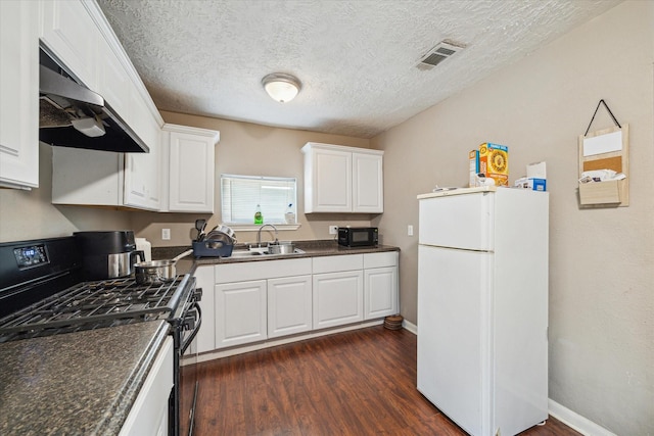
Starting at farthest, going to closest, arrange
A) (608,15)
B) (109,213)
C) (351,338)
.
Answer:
(351,338) → (109,213) → (608,15)

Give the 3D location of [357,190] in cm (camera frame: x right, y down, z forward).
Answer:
(39, -36, 332)

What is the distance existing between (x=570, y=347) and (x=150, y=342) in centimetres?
225

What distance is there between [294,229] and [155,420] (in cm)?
258

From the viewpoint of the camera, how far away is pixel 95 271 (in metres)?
1.48

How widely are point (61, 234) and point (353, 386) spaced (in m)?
2.12

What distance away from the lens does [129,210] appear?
94.2 inches

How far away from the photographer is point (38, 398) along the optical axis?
0.52m

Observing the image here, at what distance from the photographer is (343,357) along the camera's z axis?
2.31m

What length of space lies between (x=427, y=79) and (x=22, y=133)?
242cm

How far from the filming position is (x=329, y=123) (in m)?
3.14

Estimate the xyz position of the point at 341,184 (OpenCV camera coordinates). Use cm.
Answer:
(19, -43, 323)

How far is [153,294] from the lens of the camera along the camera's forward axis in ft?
4.01

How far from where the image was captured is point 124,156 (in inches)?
64.3

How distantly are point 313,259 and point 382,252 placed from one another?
870 millimetres

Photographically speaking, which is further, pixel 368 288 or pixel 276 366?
pixel 368 288

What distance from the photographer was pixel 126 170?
1.63 metres

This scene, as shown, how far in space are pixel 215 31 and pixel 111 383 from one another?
187cm

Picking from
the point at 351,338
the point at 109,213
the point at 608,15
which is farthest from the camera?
the point at 351,338

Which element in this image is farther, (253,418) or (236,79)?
(236,79)

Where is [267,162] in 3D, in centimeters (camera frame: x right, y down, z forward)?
(-75, -69, 318)

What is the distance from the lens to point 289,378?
6.62ft

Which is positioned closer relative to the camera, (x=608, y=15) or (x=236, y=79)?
(x=608, y=15)
